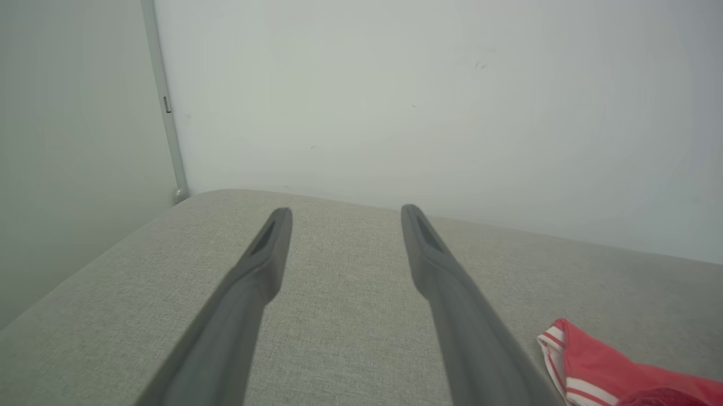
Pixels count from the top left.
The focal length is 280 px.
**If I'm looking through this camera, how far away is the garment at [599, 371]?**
8.5 inches.

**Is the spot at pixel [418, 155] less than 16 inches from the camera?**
No.

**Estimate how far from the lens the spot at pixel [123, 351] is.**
8.7 inches.

